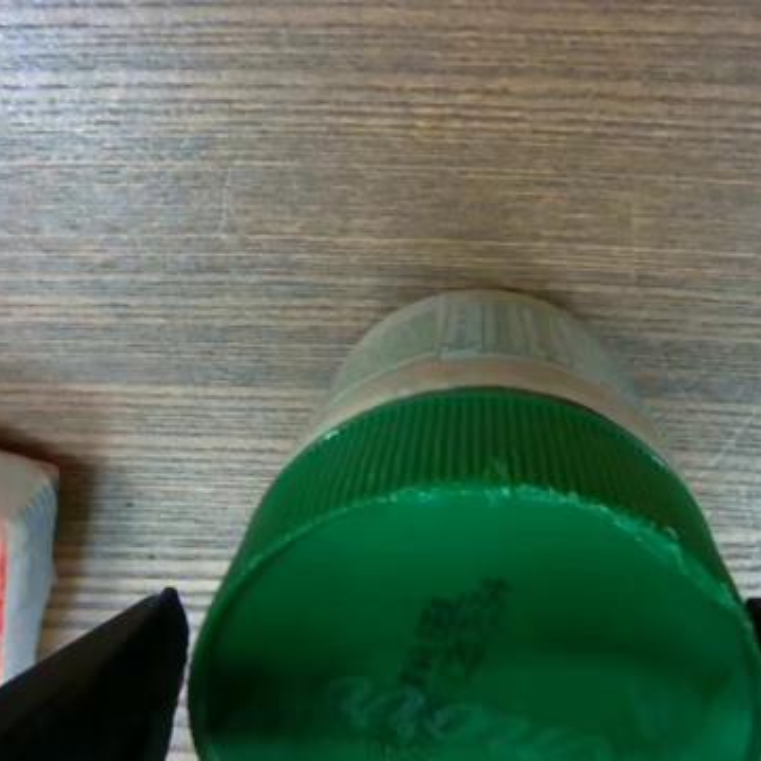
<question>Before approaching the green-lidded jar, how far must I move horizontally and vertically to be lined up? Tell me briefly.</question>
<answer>Move the gripper 0.2 cm right and 2.0 cm up.</answer>
